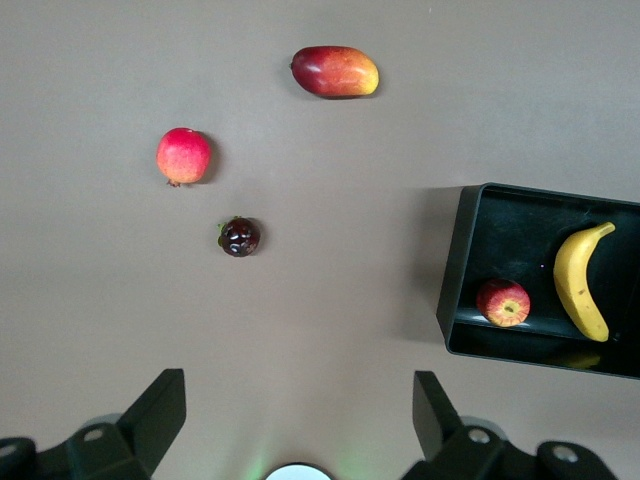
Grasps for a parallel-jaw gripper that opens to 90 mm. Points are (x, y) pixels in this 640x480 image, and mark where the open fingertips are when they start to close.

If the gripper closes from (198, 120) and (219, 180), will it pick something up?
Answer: No

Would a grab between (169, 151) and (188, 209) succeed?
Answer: No

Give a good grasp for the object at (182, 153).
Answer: [[184, 123], [187, 186]]

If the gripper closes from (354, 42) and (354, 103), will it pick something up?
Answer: Yes

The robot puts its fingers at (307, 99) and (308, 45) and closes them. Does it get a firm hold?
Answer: Yes

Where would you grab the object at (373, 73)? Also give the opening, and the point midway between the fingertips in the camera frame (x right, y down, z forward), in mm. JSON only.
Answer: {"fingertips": [[335, 42], [335, 103]], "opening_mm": 82, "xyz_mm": [17, -240, 544]}

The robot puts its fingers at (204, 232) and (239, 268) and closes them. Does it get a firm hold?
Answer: No

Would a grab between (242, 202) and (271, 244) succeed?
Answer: No

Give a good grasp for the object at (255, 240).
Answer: [[226, 215], [257, 255]]

